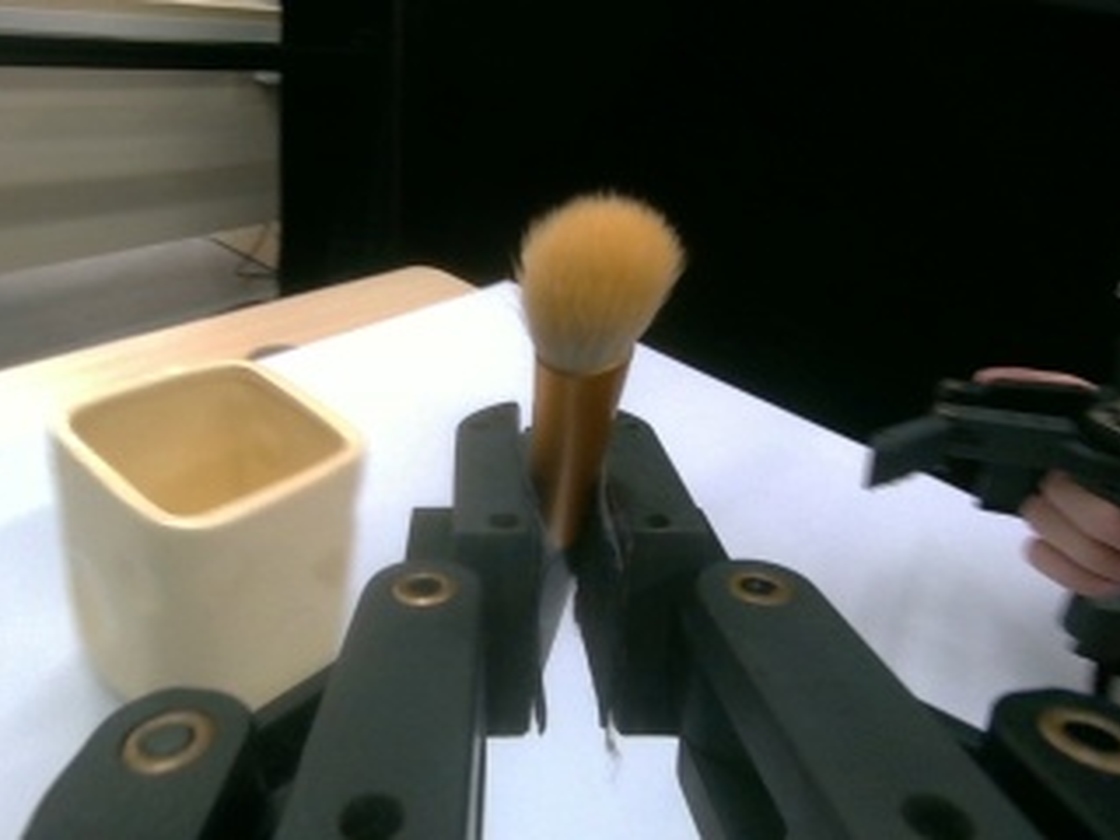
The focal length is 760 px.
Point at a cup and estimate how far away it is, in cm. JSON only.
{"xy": [204, 460], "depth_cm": 30.3}
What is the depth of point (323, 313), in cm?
63.6
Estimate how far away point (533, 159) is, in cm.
129.0
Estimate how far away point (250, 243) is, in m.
2.120
